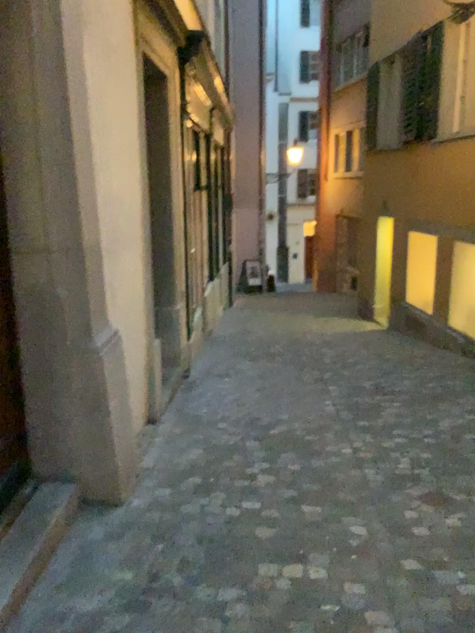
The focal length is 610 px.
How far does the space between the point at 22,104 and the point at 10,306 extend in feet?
2.82

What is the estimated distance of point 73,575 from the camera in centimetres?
236

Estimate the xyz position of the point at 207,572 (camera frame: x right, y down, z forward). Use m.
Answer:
(-0.12, 1.02, 2.42)

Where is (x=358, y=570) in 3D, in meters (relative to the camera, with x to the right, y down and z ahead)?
(0.49, 1.04, 2.49)

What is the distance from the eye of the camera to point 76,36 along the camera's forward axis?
2.67 metres

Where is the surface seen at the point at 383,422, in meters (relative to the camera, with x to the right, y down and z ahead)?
(1.11, 0.81, 4.60)

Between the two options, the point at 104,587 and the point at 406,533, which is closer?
the point at 104,587

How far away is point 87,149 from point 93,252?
0.47 meters

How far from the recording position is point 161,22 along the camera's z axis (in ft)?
14.5

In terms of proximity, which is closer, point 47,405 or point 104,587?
point 104,587

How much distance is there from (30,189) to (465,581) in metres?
2.43

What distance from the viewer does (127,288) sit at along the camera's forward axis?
371 centimetres

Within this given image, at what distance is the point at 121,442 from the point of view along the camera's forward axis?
10.0ft

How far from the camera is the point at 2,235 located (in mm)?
2558

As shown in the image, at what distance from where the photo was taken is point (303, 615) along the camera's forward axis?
217cm

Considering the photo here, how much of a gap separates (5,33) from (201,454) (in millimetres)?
2516

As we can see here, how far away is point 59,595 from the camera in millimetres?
2230

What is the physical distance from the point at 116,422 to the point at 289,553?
1046 mm

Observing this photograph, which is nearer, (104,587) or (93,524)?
(104,587)

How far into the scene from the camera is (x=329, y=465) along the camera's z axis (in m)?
3.69

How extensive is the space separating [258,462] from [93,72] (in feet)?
7.90
